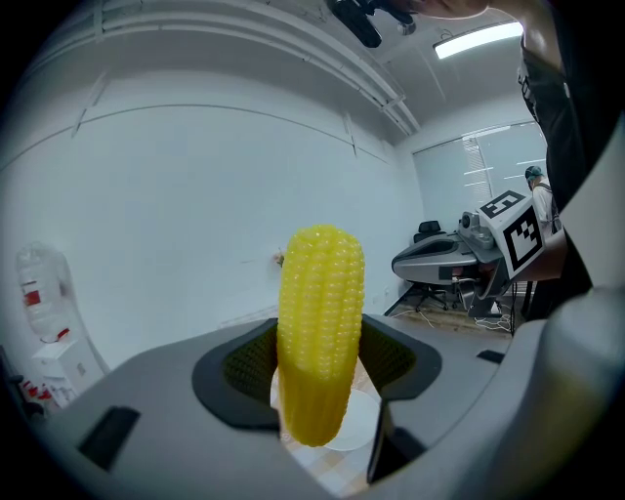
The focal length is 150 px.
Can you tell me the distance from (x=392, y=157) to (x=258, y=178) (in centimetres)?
246.8

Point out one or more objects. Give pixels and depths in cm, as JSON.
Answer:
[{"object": "upright corn cob", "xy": [321, 323], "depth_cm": 7.3}]

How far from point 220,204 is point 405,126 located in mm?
2909

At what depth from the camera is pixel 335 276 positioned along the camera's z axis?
3.03 inches

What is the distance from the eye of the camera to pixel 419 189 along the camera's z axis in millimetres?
2058

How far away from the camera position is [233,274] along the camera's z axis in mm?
760

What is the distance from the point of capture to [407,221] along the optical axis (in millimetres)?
2286

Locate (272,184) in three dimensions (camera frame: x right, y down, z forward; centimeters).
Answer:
(-27.7, -45.3, 95.4)

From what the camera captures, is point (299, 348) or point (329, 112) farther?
point (329, 112)

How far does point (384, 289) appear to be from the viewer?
1.703m

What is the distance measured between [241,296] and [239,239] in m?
0.325

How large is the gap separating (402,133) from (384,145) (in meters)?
0.457

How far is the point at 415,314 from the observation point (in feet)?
5.178

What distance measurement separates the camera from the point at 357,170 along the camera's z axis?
1.539m

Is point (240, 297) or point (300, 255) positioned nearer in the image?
point (300, 255)

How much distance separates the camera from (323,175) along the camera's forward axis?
1.239 meters

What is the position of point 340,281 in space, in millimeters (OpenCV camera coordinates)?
(15, 17, 77)

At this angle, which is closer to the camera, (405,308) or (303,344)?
(303,344)
